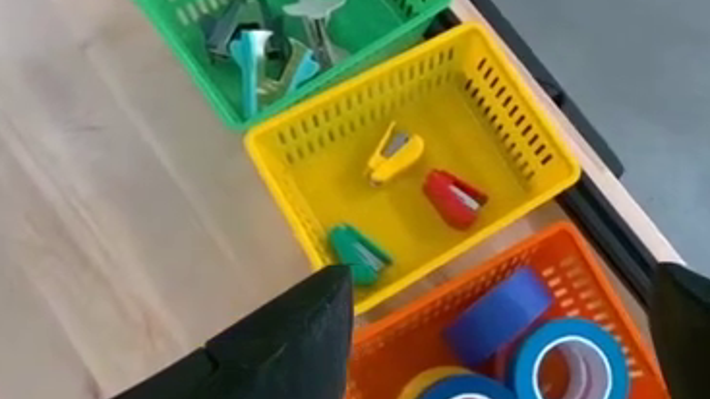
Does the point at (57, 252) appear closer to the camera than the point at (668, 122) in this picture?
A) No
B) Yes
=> B
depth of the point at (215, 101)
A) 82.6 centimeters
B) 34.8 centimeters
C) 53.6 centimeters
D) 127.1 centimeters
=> B
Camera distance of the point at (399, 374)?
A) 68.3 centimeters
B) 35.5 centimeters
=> B
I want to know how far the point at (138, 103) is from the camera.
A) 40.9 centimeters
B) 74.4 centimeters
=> A
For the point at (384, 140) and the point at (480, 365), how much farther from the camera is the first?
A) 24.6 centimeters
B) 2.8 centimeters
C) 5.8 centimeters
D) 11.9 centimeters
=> C
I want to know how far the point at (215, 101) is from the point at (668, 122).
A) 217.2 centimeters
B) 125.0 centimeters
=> B
